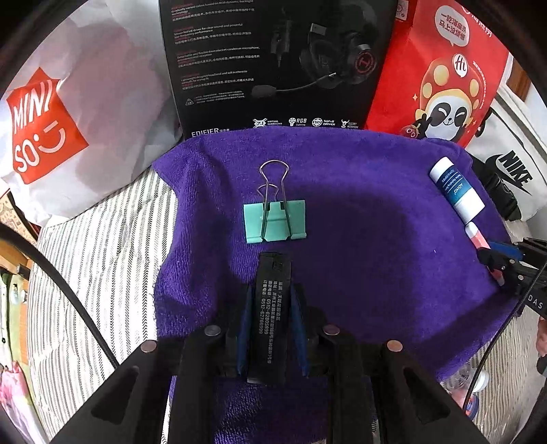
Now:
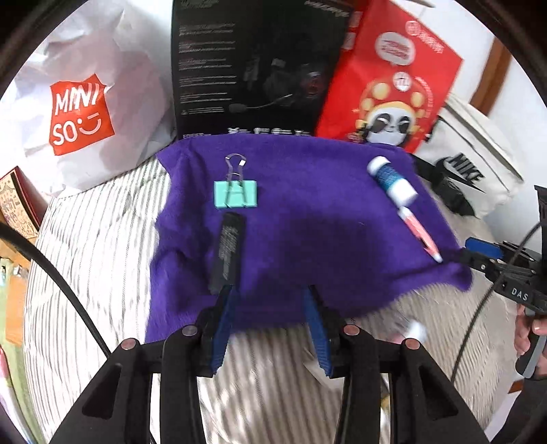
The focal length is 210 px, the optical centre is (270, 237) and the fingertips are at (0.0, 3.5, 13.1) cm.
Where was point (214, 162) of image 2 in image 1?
[238, 169]
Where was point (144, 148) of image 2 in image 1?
[138, 156]
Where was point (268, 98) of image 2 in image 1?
[306, 78]
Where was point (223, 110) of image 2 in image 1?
[244, 95]
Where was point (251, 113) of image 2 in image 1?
[281, 100]
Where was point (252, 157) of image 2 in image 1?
[289, 159]
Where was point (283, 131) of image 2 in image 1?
[326, 122]
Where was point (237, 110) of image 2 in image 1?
[263, 94]
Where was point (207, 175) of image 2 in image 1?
[230, 187]
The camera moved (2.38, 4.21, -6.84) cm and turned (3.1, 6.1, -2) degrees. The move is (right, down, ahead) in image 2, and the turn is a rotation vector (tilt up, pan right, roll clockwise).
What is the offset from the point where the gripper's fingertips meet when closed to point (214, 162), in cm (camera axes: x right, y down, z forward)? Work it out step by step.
Match in image 1: (238, 169)
Lens distortion: too large to triangulate
Depth by eye: about 23.0 cm
Right of the camera: about -6.5 cm
Down from the camera: about -8.8 cm
Offset = (right, down, depth) - fingertips = (-6.5, -8.8, 23.0) - (0.0, 3.5, 13.1) = (-6.5, -12.3, 9.9) cm
Between the fingers? no
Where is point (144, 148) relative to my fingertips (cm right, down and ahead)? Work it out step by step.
Match in image 1: (138, 156)
Lens distortion: too large to triangulate
Depth by eye: about 22.1 cm
Right of the camera: about -16.4 cm
Down from the camera: about -11.7 cm
Offset = (right, down, depth) - fingertips = (-16.4, -11.7, 22.1) - (0.0, 3.5, 13.1) = (-16.4, -15.2, 9.0) cm
Between the fingers? no
